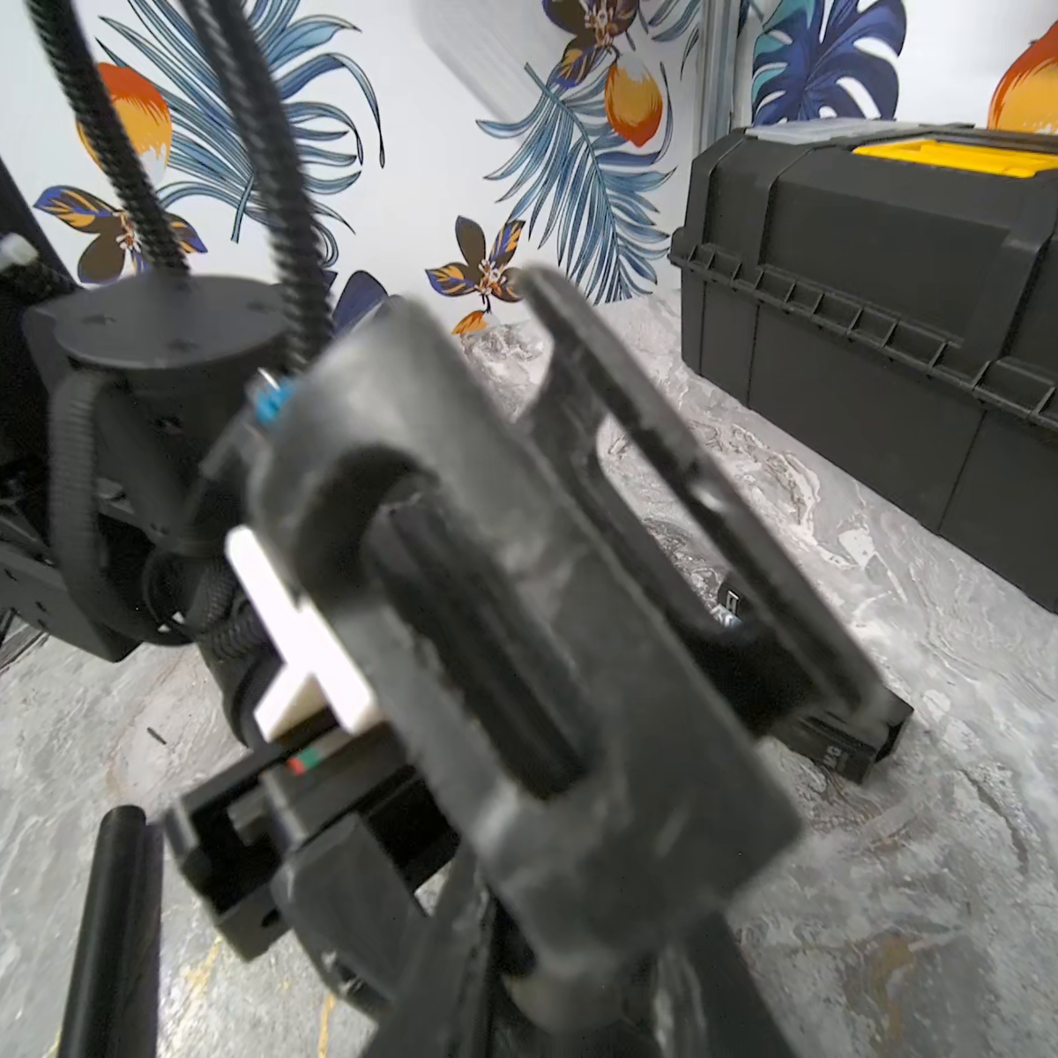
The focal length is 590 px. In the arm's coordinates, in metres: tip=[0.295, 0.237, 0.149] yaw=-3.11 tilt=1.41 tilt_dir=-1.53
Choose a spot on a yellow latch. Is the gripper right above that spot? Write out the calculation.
Yellow latch: at (978, 160)
Going straight down, the gripper lands: below the picture
Error right in the picture ≈ 0.227 m
Error up in the picture ≈ 0.348 m
Picture right, in the arm's axes = (cos(yaw), sin(yaw)) = (cos(-3.11), sin(-3.11)) = (-1.000, -0.032)
Picture up, in the arm's axes = (-sin(yaw), cos(yaw)) = (0.032, -1.000)
Move = error right × picture right + error up × picture up = 0.227 × (-1.000, -0.032) + 0.348 × (0.032, -1.000) = (-0.216, -0.355) m
Goal = tip + move = (0.295, 0.237) + (-0.216, -0.355) = (0.079, -0.118) m
Length of the move = √((-0.216)² + (-0.355)²) = 0.416 m
Lined up (within 0.02 m)? 0.416 ≥ 0.02, so no
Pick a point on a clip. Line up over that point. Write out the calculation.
Clip: at (850, 744)
Going straight down, the gripper lands: below the picture
Error right in the picture ≈ 0.109 m
Error up in the picture ≈ 0.104 m
Picture right, in the arm's axes = (cos(yaw), sin(yaw)) = (cos(-3.11), sin(-3.11)) = (-1.000, -0.032)
Picture up, in the arm's axes = (-sin(yaw), cos(yaw)) = (0.032, -1.000)
Move = error right × picture right + error up × picture up = 0.109 × (-1.000, -0.032) + 0.104 × (0.032, -1.000) = (-0.106, -0.107) m
Goal = tip + move = (0.295, 0.237) + (-0.106, -0.107) = (0.189, 0.130) m
Length of the move = √((-0.106)² + (-0.107)²) = 0.151 m
Lined up already (within 0.02 m)? 0.151 ≥ 0.02, so no
